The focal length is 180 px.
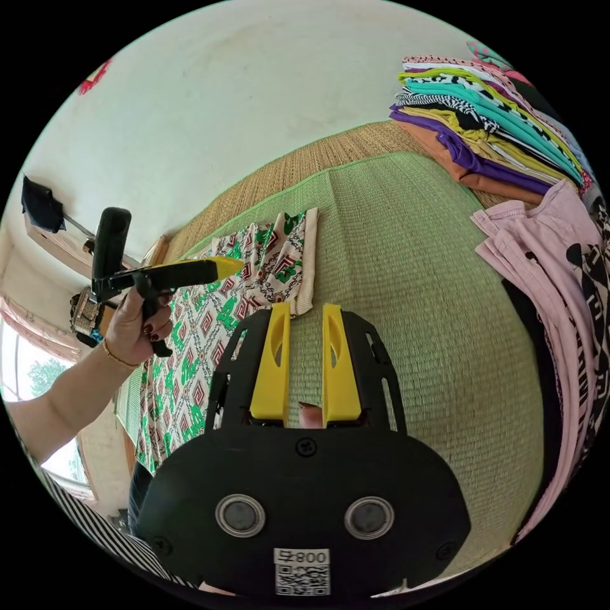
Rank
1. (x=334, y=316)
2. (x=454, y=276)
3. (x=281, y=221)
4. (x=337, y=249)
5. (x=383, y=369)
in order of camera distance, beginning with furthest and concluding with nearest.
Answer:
(x=281, y=221) > (x=337, y=249) > (x=454, y=276) > (x=334, y=316) > (x=383, y=369)

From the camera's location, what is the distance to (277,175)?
44.0cm

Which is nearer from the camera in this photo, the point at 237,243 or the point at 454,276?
the point at 454,276

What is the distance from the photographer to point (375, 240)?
0.224m

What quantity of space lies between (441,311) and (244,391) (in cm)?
19.6

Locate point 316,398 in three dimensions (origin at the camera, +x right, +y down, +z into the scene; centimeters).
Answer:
(1.0, 10.0, 18.8)

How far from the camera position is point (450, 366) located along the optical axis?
13.7 cm

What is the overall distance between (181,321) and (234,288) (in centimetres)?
21.5

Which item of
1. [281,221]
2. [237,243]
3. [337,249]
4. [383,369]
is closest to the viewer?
[383,369]

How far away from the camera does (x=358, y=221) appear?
24.9cm

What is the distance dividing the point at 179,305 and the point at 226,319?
0.836 feet

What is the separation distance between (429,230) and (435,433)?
0.786 ft

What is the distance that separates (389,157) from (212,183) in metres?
0.708

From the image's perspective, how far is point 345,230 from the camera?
25.1 cm

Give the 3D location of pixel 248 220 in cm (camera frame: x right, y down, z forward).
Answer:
(-14.9, -22.4, 40.3)

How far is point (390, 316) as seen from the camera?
0.184m

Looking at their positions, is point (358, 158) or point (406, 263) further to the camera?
point (358, 158)

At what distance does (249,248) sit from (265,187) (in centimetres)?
25.3

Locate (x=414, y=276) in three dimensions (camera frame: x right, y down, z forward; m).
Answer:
(0.126, -0.040, 0.185)

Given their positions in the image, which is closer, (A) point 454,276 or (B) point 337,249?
(A) point 454,276

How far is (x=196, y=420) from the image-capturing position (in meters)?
0.252

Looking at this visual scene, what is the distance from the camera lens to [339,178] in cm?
30.6

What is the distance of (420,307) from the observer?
17.1 centimetres
